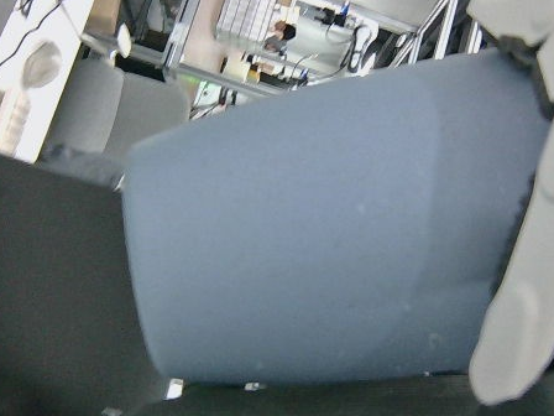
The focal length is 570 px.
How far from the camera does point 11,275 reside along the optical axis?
56.8cm

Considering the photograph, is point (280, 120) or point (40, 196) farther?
point (40, 196)

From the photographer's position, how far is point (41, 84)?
1.00 m

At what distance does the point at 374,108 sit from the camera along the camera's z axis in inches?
4.19

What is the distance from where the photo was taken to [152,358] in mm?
115

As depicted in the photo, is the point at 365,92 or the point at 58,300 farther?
the point at 58,300

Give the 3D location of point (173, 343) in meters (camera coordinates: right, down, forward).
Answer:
(-0.020, 0.026, 0.110)

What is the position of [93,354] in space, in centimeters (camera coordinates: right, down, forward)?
(-18.1, 14.5, 58.0)

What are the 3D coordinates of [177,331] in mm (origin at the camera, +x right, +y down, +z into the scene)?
(-19, 23, 109)

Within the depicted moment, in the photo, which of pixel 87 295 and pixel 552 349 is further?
pixel 87 295

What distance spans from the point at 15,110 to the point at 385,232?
96.1cm

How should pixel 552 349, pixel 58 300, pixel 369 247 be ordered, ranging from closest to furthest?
pixel 552 349 < pixel 369 247 < pixel 58 300

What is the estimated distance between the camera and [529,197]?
0.10m

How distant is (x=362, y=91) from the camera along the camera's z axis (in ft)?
0.36

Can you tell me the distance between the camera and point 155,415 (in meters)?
0.10

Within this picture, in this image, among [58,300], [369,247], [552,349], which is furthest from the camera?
[58,300]

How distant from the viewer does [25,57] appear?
0.94m

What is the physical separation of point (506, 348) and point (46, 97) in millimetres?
1065

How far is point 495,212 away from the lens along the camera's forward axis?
3.81 inches

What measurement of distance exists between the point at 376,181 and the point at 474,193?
1.7cm

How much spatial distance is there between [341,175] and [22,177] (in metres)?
0.55

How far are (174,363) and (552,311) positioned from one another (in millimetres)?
72

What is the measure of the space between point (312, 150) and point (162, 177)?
3.0 centimetres
